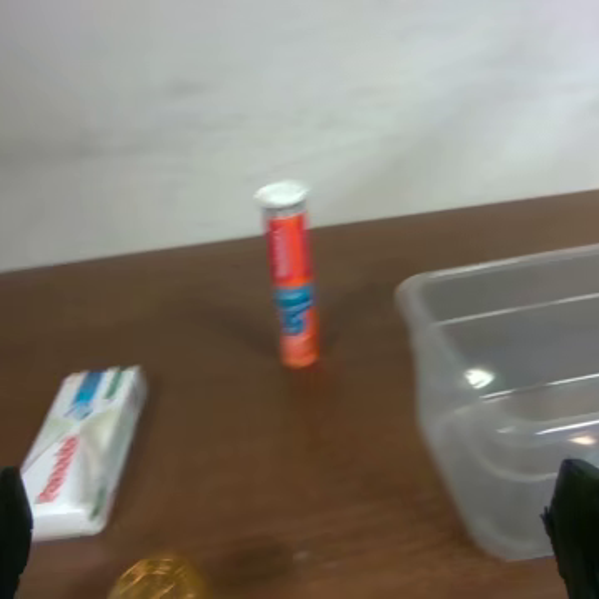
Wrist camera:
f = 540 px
Relative to the gripper, the container near (598, 358) is on the right.
From the fingertips, the distance to the white cap comes to 0.271 metres.
Measured along the approach axis, the fingertips are short of the container near (598, 358) by 0.232 metres.
